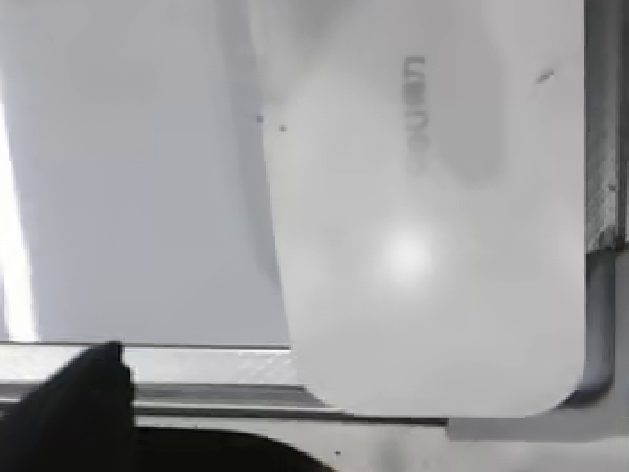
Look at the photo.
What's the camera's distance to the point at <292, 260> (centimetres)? 17.9 centimeters from the camera.
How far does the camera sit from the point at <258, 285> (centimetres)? It's about 22.1 centimeters away.
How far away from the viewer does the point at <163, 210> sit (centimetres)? Roughly 22.0 centimeters.
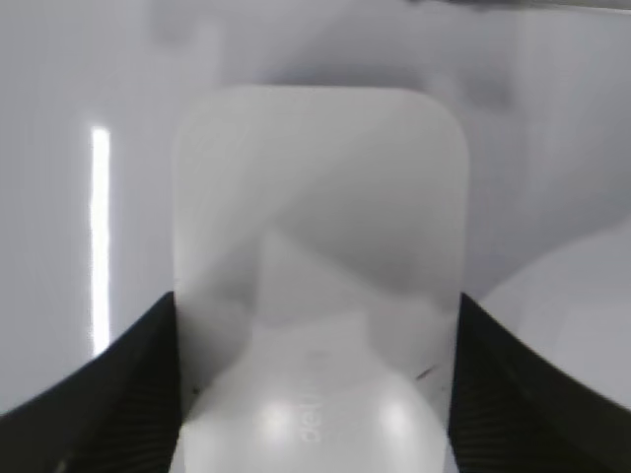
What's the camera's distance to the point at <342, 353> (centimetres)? 10.8 centimeters from the camera.
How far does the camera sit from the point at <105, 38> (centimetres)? It's about 11.3 centimeters away.
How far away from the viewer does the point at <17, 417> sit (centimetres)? Roughly 6.9 centimeters.
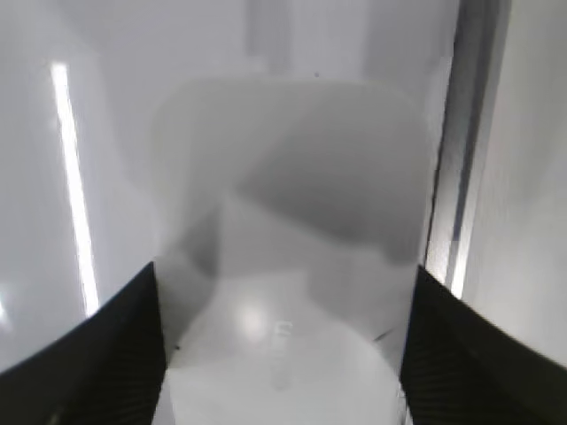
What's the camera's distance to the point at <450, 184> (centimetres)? 19.3 centimeters from the camera.
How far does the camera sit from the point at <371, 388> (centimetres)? It's about 11.6 centimeters away.
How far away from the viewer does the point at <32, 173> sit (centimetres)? Roughly 21.9 centimeters.
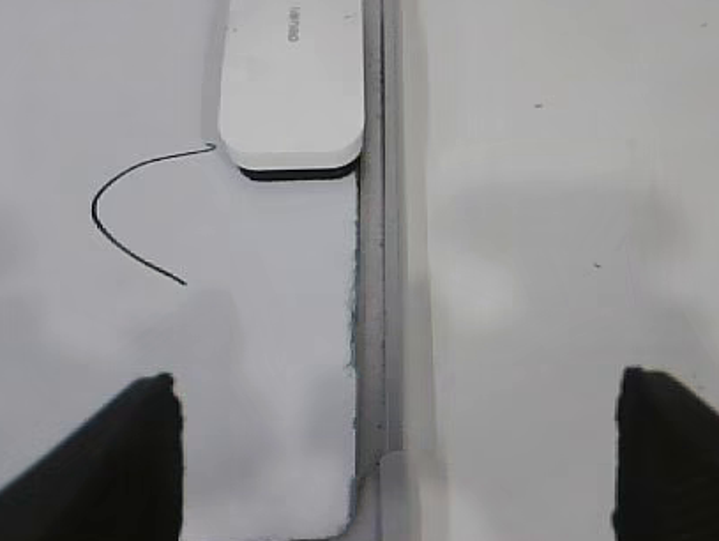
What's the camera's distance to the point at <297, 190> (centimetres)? 37.6 centimeters from the camera.
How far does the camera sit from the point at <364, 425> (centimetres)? It's about 30.9 centimeters away.
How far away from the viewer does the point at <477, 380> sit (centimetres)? Roughly 33.1 centimeters.
